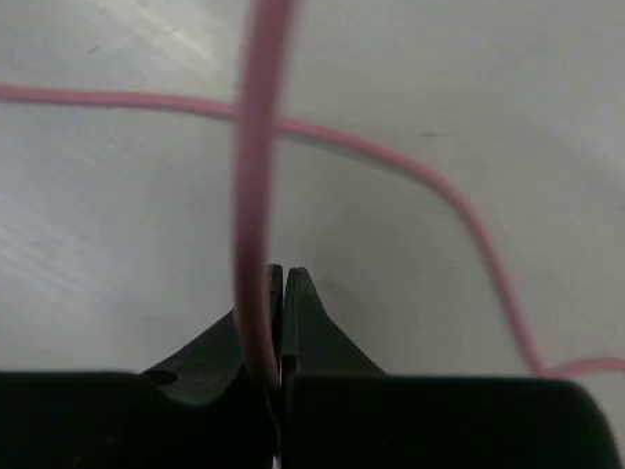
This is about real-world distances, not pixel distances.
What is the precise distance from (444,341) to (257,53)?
113 millimetres

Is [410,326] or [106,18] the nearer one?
[106,18]

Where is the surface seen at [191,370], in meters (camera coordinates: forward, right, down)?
(0.079, -0.018, 0.020)

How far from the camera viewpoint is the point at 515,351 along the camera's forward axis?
7.57 inches

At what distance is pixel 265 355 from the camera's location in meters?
0.087

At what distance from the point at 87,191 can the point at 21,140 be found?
0.023 m

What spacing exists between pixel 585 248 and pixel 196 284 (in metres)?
0.133

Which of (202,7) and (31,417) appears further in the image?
(202,7)

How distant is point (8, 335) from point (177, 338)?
51 millimetres

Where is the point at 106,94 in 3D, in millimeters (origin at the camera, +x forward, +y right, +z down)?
(155, -60, -41)

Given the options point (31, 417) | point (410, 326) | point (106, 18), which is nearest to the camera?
point (31, 417)

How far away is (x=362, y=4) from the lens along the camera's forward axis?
160 millimetres

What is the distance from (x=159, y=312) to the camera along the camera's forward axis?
0.171 m

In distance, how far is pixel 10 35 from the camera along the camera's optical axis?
148 mm

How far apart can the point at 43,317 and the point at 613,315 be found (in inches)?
7.58

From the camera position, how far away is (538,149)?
0.583 ft

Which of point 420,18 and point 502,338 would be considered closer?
point 420,18

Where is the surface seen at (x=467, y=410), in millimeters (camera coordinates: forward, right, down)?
(33, 9, 10)

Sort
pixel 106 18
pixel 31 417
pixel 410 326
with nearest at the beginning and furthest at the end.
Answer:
pixel 31 417
pixel 106 18
pixel 410 326

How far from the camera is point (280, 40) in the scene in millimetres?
158

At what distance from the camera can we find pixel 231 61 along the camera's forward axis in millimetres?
158

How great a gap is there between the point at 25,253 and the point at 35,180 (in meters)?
0.022

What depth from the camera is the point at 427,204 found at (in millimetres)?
176
